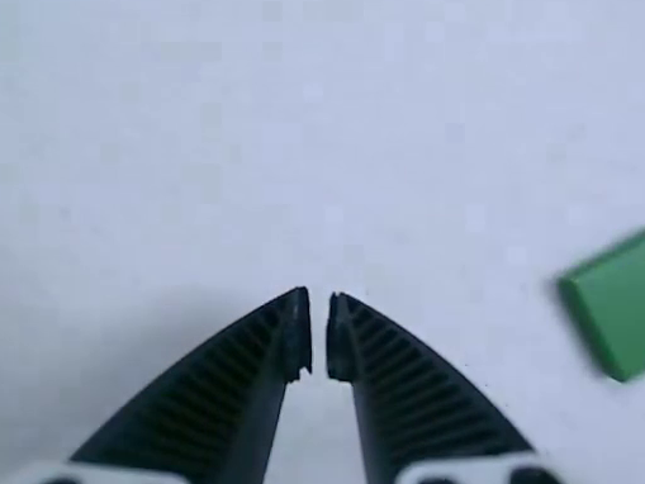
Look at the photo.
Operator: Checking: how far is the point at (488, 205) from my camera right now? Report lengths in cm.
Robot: ~17.7 centimetres
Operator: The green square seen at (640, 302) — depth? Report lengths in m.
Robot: ~0.178 metres
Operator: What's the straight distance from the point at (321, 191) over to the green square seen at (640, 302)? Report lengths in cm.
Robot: ~10.5 centimetres
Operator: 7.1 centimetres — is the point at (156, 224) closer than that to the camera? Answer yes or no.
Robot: no
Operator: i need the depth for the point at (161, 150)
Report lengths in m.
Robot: ~0.170 metres
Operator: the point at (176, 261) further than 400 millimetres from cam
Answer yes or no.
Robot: no
